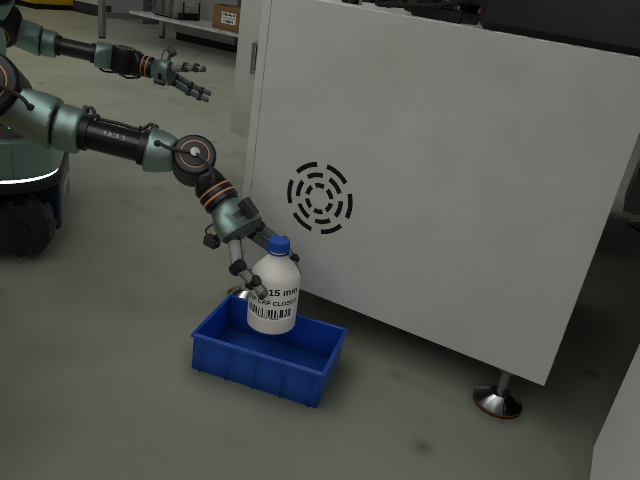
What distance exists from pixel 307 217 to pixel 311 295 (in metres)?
0.27

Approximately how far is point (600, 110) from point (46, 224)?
3.388ft

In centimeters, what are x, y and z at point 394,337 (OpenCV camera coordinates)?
(14.7, 19.2, 114.8)

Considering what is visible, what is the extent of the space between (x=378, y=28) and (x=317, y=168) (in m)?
0.25

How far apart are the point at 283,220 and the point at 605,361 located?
0.72 meters

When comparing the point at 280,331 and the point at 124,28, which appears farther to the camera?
the point at 124,28

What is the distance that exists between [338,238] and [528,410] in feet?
1.44

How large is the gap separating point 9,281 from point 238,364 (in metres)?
0.52

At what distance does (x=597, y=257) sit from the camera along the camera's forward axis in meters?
1.71

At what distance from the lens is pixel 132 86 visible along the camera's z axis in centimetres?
290.2

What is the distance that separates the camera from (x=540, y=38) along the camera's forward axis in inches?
31.81

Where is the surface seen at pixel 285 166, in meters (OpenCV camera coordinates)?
(-0.061, -0.129, 1.027)

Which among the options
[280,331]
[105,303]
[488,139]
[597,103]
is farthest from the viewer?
[105,303]

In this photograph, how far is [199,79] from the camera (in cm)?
334.8

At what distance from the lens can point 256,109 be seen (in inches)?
40.16

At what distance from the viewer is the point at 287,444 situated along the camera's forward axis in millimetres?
842

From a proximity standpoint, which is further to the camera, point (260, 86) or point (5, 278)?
point (5, 278)

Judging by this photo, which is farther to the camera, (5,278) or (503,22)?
(5,278)

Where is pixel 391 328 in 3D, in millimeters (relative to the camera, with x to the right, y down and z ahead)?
(144, 179, 1177)

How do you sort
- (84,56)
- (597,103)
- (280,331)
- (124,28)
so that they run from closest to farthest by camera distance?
1. (597,103)
2. (280,331)
3. (84,56)
4. (124,28)

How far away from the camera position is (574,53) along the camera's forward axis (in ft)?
2.51

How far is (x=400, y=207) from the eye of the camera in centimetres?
94.7

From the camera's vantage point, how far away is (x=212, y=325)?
1.00 m
